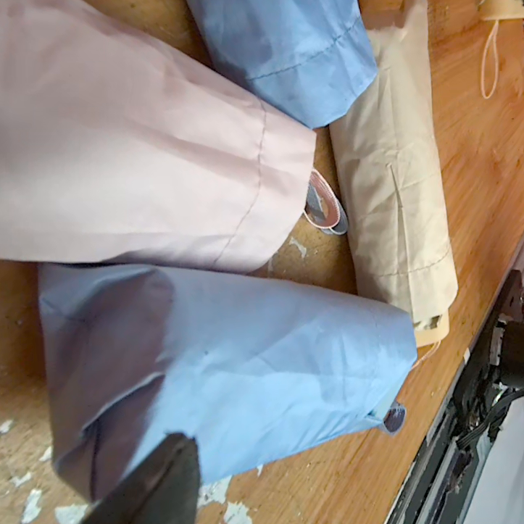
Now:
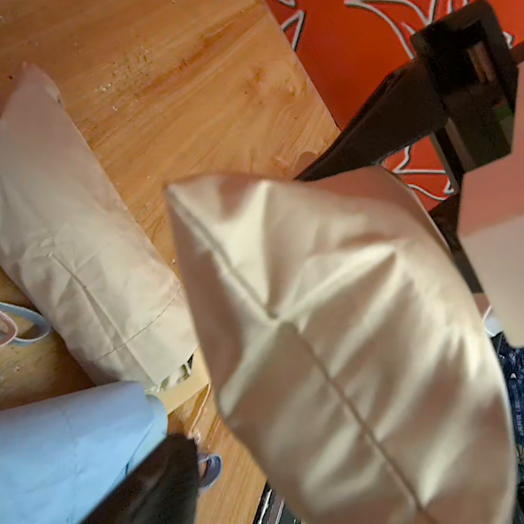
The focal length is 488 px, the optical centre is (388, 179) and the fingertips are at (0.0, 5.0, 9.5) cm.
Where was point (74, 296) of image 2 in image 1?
[388, 210]
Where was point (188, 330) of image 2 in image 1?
[450, 287]
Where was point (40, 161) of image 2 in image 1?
[413, 77]
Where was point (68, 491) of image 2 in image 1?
[365, 390]
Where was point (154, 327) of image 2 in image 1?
[434, 269]
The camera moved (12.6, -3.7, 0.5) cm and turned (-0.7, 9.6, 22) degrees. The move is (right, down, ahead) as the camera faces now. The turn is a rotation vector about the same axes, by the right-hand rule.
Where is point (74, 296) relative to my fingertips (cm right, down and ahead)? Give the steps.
Same point in image 1: (388, 210)
Lens distortion: small
Without the rotation = (388, 210) rotated by (0.7, -9.6, -22) degrees = (318, 218)
Shift in x = 318 - 74 = 244 px
Pixels from centre = 318 - 388 = -70 px
Depth = (focal length * move right - pixels from centre * move ahead) / shift = (488 * 12.6 - (-70) * 0.5) / 244 = (6148.8 - (-35)) / 244 = 6183.8 / 244 = 25.3 cm
Right of the camera ≈ -16.3 cm
Down from the camera ≈ 5.7 cm
From the fingertips = (right, down, depth) - fingertips = (-16.3, 5.7, 25.3) - (0.0, 5.0, 9.5) = (-16.3, 0.7, 15.8) cm
Between the fingers? no
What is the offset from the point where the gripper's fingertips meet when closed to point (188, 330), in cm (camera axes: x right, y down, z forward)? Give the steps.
Same point in image 1: (450, 287)
Lens distortion: small
Without the rotation = (450, 287) rotated by (0.7, -9.6, -22) degrees = (404, 264)
Shift in x = 404 - 188 = 216 px
Pixels from centre = 404 - 388 = 16 px
Depth = (focal length * move right - pixels from centre * move ahead) / shift = (488 * 12.6 - 16 * 0.5) / 216 = (6148.8 - 8) / 216 = 6140.8 / 216 = 28.4 cm
Right of the camera ≈ -11.6 cm
Down from the camera ≈ 8.3 cm
From the fingertips = (right, down, depth) - fingertips = (-11.6, 8.3, 28.4) - (0.0, 5.0, 9.5) = (-11.6, 3.3, 18.9) cm
Between the fingers? no
